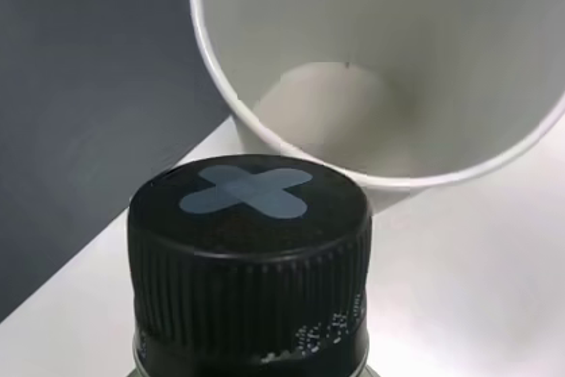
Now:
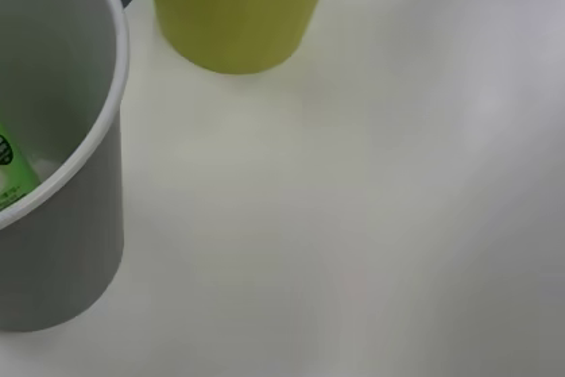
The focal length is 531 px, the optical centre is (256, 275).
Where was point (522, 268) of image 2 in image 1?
out of view
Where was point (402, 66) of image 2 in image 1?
out of view
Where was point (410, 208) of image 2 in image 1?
out of view
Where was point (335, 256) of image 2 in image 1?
out of view
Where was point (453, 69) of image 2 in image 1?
out of view
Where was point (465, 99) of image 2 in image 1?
out of view
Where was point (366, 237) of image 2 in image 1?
out of view
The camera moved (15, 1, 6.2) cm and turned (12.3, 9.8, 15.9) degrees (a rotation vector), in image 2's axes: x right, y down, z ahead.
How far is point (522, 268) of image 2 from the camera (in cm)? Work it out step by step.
In image 1: out of view, so can't triangulate
Depth ≈ 49.5 cm
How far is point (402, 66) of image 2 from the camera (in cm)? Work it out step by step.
In image 1: out of view, so can't triangulate
Depth ≈ 56.0 cm
